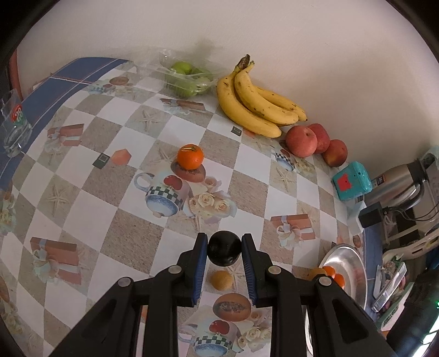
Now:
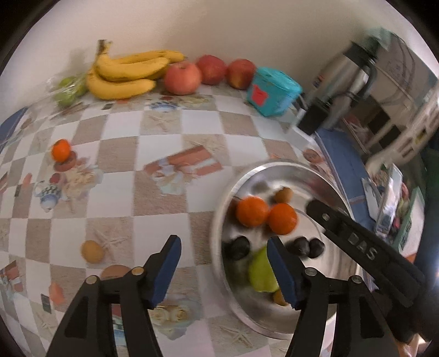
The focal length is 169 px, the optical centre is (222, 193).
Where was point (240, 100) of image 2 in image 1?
[329, 178]
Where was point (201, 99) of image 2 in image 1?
[308, 167]
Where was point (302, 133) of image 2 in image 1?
[359, 223]
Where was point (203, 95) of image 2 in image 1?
[308, 162]
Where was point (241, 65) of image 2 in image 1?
[340, 148]
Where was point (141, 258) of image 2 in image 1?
hidden
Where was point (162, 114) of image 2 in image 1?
[285, 171]
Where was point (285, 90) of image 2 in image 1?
[364, 190]
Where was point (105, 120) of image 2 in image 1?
[237, 149]
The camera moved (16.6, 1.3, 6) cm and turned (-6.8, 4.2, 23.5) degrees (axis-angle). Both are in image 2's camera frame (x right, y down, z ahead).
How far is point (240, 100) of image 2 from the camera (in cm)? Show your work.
Match in image 1: (329, 178)
Lens distortion: too large to triangulate
Depth ≈ 32.4 cm
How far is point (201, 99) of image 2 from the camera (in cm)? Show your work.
Match in image 1: (308, 167)
Lens distortion: too large to triangulate
Depth ≈ 29.3 cm
